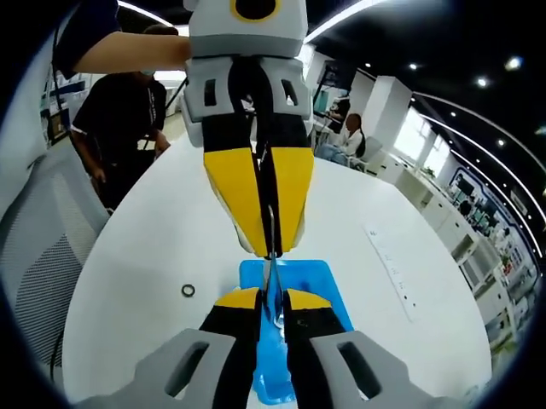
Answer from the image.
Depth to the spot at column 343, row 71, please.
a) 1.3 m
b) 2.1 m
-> a) 1.3 m
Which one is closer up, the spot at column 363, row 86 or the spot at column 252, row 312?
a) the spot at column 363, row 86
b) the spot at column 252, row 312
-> b) the spot at column 252, row 312
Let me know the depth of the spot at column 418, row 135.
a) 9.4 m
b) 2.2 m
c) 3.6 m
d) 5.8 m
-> c) 3.6 m
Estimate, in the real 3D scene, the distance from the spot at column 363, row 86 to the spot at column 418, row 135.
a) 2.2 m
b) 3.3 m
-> a) 2.2 m
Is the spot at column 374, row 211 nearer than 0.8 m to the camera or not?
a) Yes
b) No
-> a) Yes
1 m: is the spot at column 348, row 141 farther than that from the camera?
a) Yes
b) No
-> a) Yes
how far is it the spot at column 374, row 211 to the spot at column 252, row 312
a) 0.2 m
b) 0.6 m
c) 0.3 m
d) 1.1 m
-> b) 0.6 m
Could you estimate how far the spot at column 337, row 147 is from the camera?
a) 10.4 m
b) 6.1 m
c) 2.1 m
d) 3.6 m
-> c) 2.1 m
